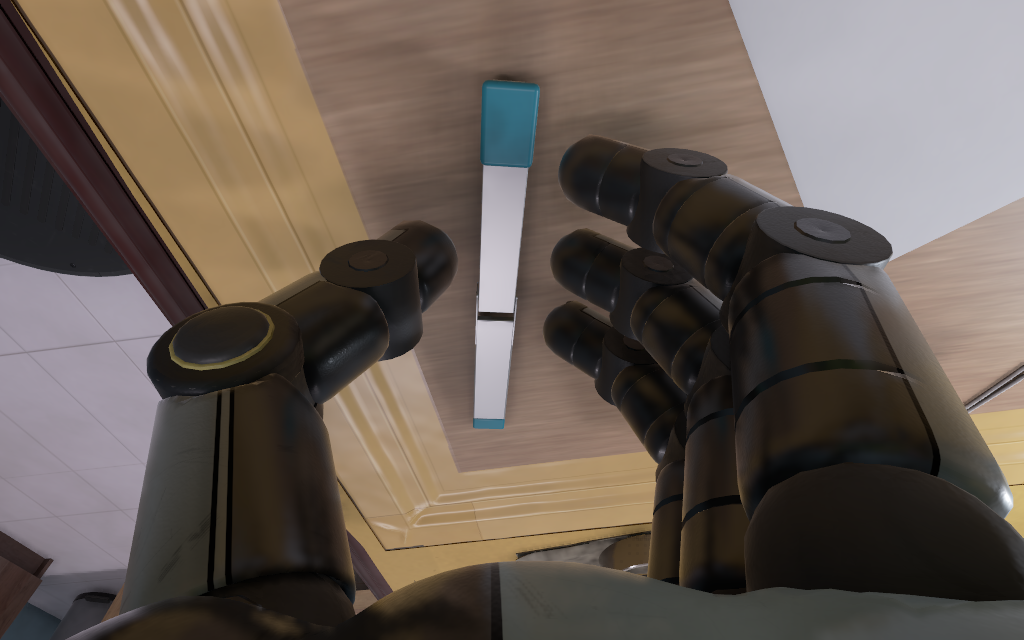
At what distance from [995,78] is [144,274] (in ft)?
1.204

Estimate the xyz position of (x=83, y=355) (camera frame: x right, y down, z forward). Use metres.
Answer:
(-1.152, 0.095, 1.257)

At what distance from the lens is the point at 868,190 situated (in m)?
0.190

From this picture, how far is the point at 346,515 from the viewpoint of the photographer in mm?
373

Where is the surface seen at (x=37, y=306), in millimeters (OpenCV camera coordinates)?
(-1173, -33, 1156)

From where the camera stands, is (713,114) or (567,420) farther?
(567,420)

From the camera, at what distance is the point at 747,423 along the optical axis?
62mm

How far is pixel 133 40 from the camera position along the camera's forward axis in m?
0.147

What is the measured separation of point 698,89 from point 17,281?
1.559 metres

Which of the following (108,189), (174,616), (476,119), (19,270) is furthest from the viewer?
(19,270)

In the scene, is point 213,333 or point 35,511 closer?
point 213,333

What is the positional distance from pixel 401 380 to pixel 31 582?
260.4 cm

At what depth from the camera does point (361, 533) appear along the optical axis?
1.281ft

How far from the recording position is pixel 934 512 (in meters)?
0.043

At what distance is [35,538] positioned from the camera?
1827 mm

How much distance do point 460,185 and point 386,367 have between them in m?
0.108

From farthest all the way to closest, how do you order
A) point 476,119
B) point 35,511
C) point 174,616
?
1. point 35,511
2. point 476,119
3. point 174,616

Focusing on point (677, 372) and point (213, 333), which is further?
point (677, 372)

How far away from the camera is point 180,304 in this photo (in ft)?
0.804

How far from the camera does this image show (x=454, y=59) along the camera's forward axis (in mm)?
158

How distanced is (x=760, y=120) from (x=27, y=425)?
6.701 ft

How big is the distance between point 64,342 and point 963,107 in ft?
5.618

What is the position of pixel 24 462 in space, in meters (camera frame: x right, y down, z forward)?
(-1.598, 0.467, 1.534)
